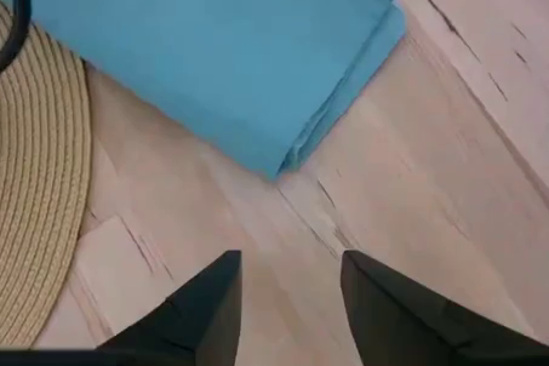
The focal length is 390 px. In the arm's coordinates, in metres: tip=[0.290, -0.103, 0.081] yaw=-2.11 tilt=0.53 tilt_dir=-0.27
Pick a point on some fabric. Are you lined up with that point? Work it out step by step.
Fabric: pixel (250, 53)
Going straight down, the gripper lands at: (304, 260)
Gap right in the image ≈ -0.024 m
Gap up in the image ≈ 0.104 m
Image right, in the arm's axes = (cos(yaw), sin(yaw)) = (cos(-2.11), sin(-2.11)) = (-0.513, -0.858)
Image up, in the arm's axes = (-sin(yaw), cos(yaw)) = (0.858, -0.513)
Move = gap right × image right + gap up × image up = -0.024 × (-0.513, -0.858) + 0.104 × (0.858, -0.513) = (0.102, -0.033) m
Target = tip + move = (0.290, -0.103) + (0.102, -0.033) = (0.392, -0.136) m
Distance to move = √(0.102² + (-0.033)²) = 0.107 m
Lined up (within 0.02 m)? 0.107 ≥ 0.02, so no
